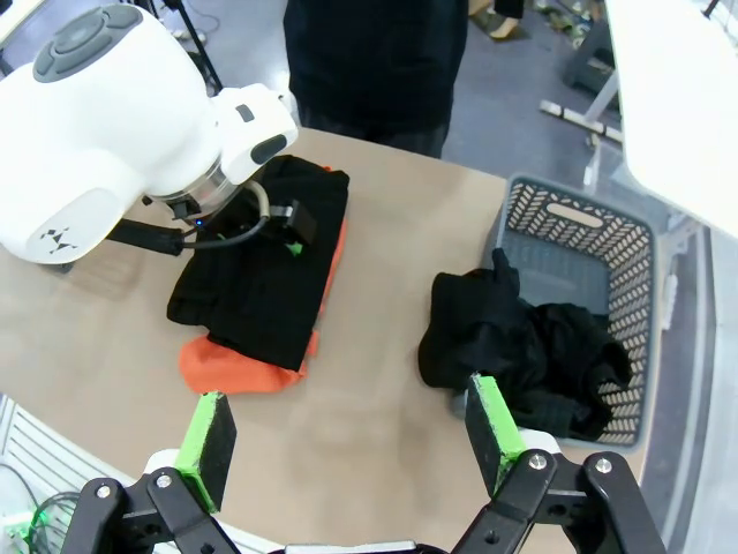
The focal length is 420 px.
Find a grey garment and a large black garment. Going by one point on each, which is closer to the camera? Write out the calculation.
Grey garment: at (427, 143), depth ≈ 83.3 cm
Large black garment: at (255, 293), depth ≈ 46.6 cm
Compare the depths: 46.6 < 83.3
Closer to the camera: large black garment
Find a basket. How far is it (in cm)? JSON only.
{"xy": [580, 253], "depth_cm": 58.2}
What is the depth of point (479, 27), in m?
2.063
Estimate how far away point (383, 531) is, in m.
0.458
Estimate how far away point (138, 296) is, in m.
0.553
